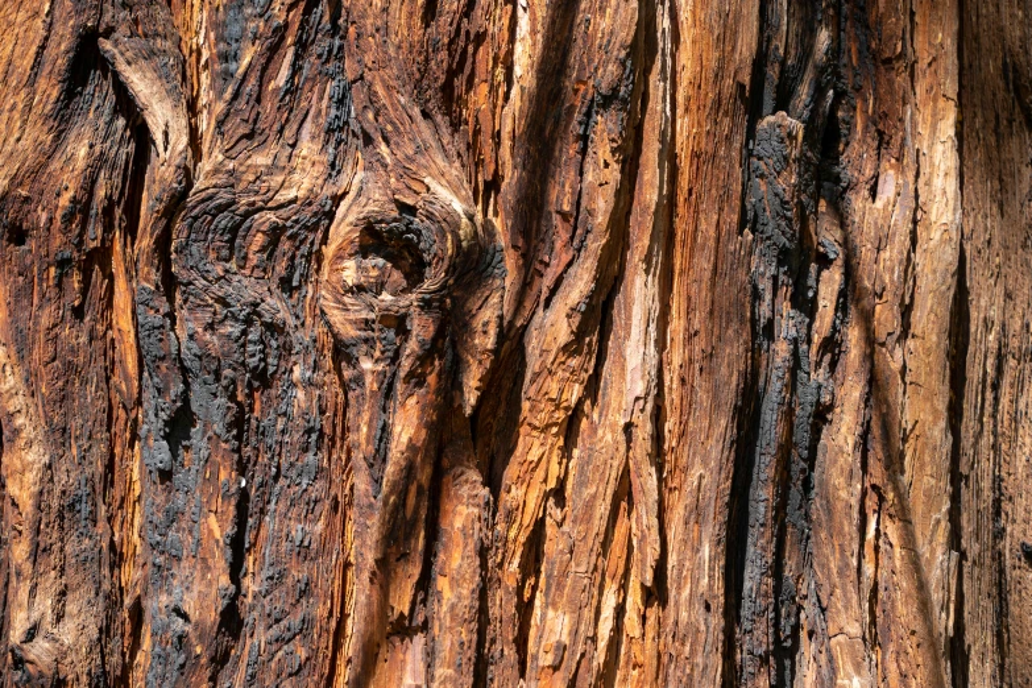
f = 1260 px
The picture puts the eye-shaped knot at pixel (394, 261) at a depth of 1012 millimetres.
The eye-shaped knot at pixel (394, 261) has a width of 140 millimetres.
